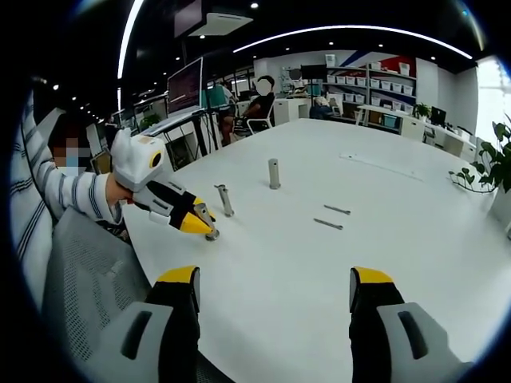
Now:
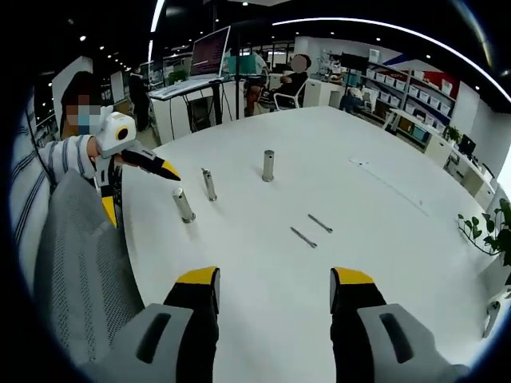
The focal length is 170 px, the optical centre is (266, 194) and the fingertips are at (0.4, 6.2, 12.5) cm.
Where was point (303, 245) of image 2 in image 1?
[331, 230]
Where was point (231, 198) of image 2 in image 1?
[248, 210]
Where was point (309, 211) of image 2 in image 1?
[324, 202]
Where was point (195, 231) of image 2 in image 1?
[223, 246]
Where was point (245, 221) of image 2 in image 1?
[269, 225]
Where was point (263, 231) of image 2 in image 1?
[289, 229]
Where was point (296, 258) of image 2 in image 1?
[329, 242]
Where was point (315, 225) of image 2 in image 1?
[334, 212]
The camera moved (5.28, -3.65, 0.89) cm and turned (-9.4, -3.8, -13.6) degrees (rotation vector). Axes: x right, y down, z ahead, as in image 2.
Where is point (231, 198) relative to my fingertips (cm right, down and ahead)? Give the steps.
Same point in image 1: (248, 210)
Lens distortion: small
Without the rotation = (248, 210) rotated by (9.4, 3.8, 13.6) degrees = (259, 179)
Parallax in x = 259 - 231 = 28 px
Pixels from centre = 259 - 266 = -7 px
Depth = (focal length * move right - pixels from centre * move ahead) / parallax = (170 * 5.28 - (-7) * 0.89) / 28 = (897.6 - (-6.23)) / 28 = 903.83 / 28 = 32.3 cm
Right of the camera ~ -6.6 cm
Down from the camera ~ 0.6 cm
From the fingertips = (right, down, depth) - fingertips = (-6.6, 0.6, 32.3) - (0.4, 6.2, 12.5) = (-7.0, -5.6, 19.8) cm
Would closing now pinch that exact spot? no
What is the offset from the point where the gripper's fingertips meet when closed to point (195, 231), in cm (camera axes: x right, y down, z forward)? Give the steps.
Same point in image 1: (223, 246)
Lens distortion: too large to triangulate
Depth by eye ~ 25.5 cm
Right of the camera ~ -11.6 cm
Down from the camera ~ 6.0 cm
From the fingertips = (right, down, depth) - fingertips = (-11.6, 6.0, 25.5) - (0.4, 6.2, 12.5) = (-12.0, -0.2, 13.0) cm
Would closing now pinch that exact spot? no
